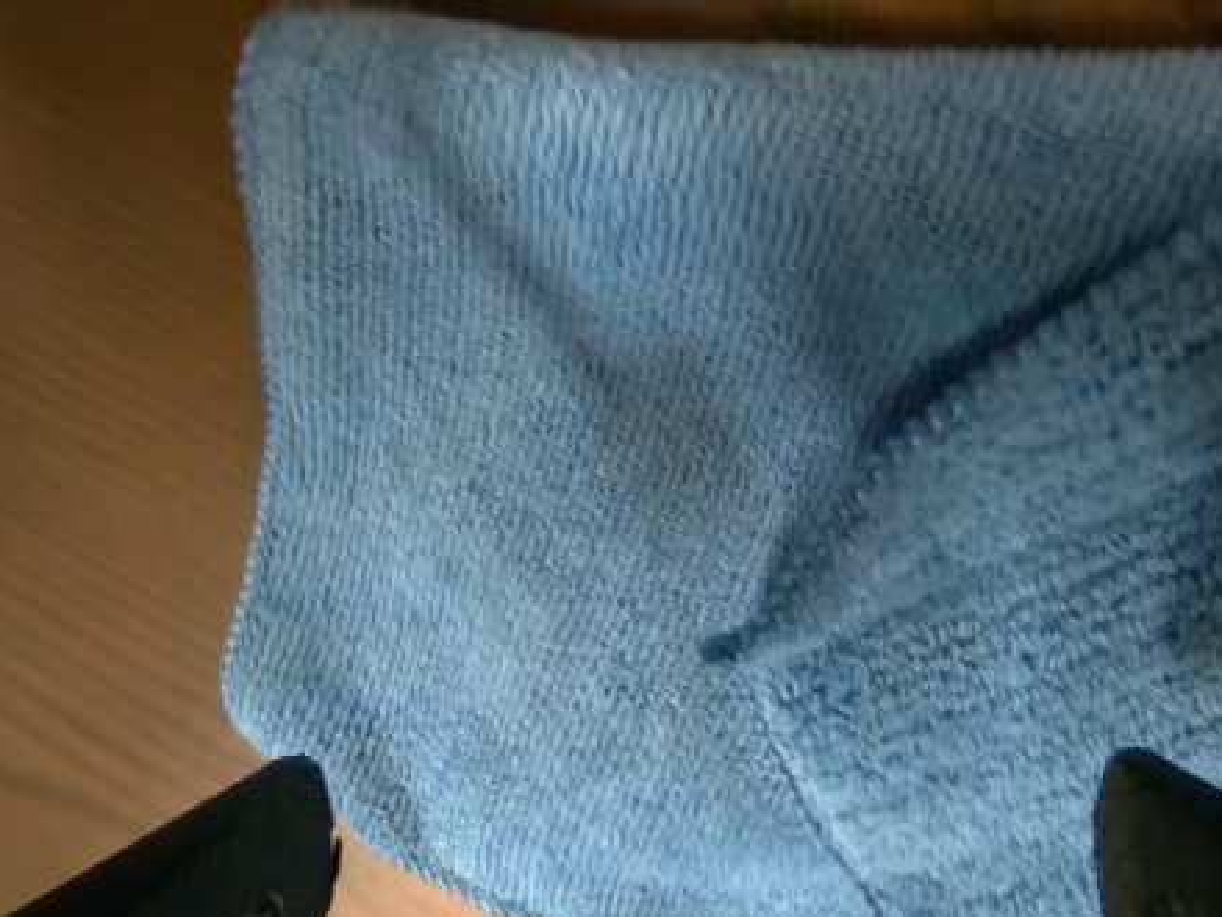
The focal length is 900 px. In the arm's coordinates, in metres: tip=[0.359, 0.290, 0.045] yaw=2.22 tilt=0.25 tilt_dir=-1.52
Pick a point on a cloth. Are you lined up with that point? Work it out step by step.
Cloth: at (734, 418)
Where the gripper would land: (764, 631)
Offset right in the picture: about -0.005 m
Offset up in the picture: about 0.034 m
Picture right, in the arm's axes = (cos(yaw), sin(yaw)) = (cos(2.22), sin(2.22)) = (-0.605, 0.797)
Picture up, in the arm's axes = (-sin(yaw), cos(yaw)) = (-0.797, -0.605)
Move = offset right * picture right + offset up * picture up = -0.005 * (-0.605, 0.797) + 0.034 * (-0.797, -0.605) = (-0.024, -0.025) m
Target = tip + move = (0.359, 0.290) + (-0.024, -0.025) = (0.335, 0.265) m
Length of the move = sqrt((-0.024)^2 + (-0.025)^2) = 0.035 m
Lined up (within 0.02 m)? 0.035 >= 0.02, so no
